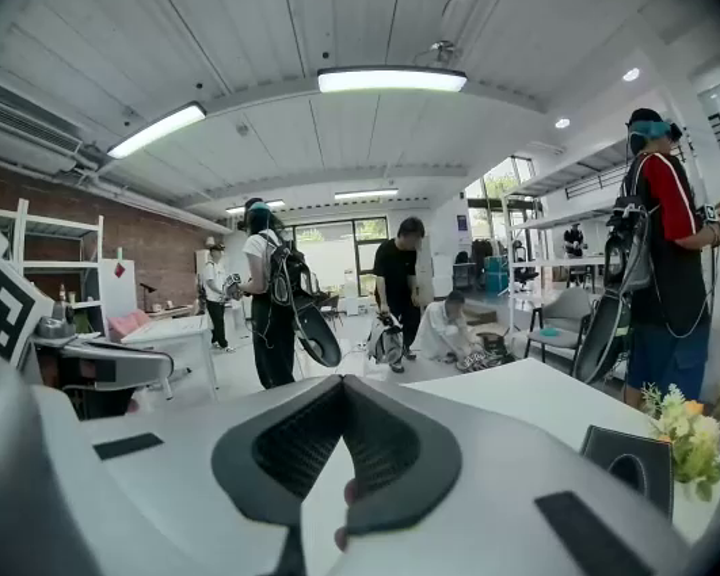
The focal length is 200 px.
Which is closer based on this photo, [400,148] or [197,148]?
[197,148]

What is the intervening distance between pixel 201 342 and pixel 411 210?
4.96 metres

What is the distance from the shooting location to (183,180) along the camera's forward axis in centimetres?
250.4

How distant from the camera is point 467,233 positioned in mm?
5041

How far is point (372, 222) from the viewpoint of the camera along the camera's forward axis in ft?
15.82

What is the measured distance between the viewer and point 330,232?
4773 mm

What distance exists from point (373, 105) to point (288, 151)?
1373 millimetres

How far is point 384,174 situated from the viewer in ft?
10.72

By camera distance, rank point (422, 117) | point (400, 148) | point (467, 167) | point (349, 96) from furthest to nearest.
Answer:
point (467, 167), point (400, 148), point (422, 117), point (349, 96)

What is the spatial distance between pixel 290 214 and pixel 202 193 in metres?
2.05

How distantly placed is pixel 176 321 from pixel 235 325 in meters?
3.04

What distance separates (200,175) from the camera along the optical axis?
2521 mm

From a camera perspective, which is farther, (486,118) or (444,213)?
(444,213)

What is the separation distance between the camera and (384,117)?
6.628 feet

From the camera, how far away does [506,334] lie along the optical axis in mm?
2418

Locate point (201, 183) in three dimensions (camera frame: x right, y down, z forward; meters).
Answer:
(-2.775, -1.837, 2.778)

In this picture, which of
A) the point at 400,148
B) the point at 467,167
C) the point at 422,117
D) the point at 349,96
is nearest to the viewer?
the point at 349,96

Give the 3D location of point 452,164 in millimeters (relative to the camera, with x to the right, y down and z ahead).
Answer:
(1713, -2238, 3258)

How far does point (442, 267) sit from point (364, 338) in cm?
292.5

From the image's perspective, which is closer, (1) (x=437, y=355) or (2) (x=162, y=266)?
(1) (x=437, y=355)

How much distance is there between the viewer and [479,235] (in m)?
5.09

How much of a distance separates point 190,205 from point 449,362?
5.08 m

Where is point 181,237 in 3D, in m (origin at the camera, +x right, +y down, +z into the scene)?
(-3.731, -1.036, 3.347)
